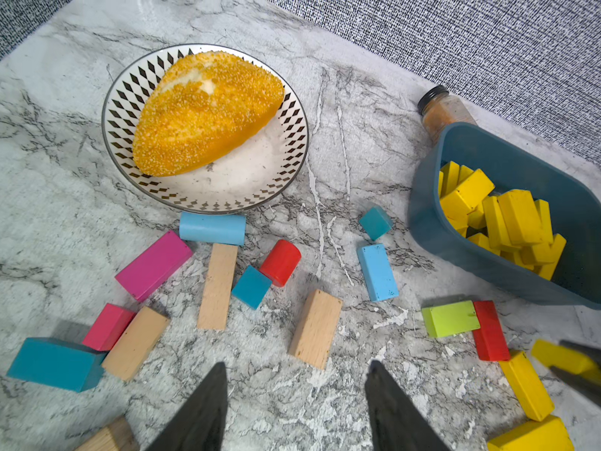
Operator: For this image, determine the depth of the table at (3, 195). [inches] Digits only.
Robot: 8.8
Operator: Which sits further from the lens, the wood block at (315, 328) or the jar at (444, 112)?
Robot: jar
Operator: Quick sanity check: the plate at (287, 168) more than 30 inches out from the camera? True or false?
Robot: false
Operator: Compute the depth of the lime block at (450, 317) in camera coordinates. [inches] Digits only.
Robot: 10.9
Operator: How far apart are the table at (3, 195) and the wood block at (315, 328) in real space, point to point? [inches] Digits only.
Robot: 12.1
Operator: What depth would a depth sensor at the camera report for the point at (163, 434)? [inches] Digits only.
Robot: 2.3
Operator: The point at (480, 278) — depth? [inches] Digits only.
Robot: 12.7
